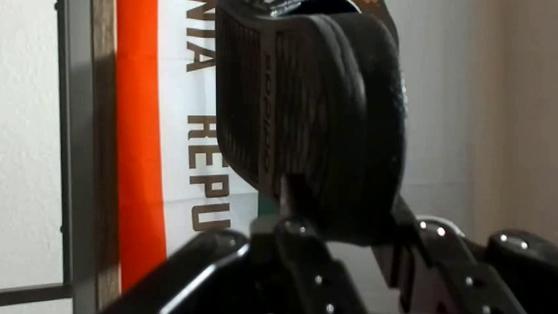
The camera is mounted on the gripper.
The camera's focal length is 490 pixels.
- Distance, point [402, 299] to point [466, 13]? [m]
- About 1.28 m
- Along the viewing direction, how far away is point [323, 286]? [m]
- About 0.10 m
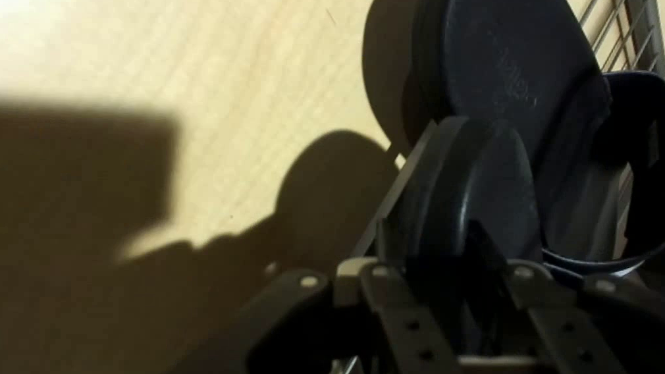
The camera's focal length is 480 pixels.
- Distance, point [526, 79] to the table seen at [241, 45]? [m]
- About 0.14 m
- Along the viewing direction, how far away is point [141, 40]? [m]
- About 0.17 m
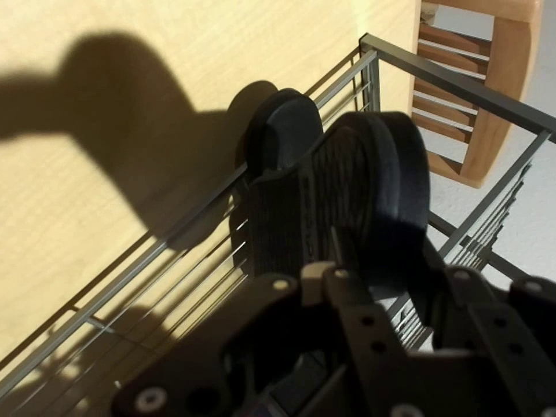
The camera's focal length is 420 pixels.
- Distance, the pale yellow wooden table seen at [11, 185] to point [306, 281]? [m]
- About 0.26 m
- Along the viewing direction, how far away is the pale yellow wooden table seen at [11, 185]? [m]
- About 0.30 m
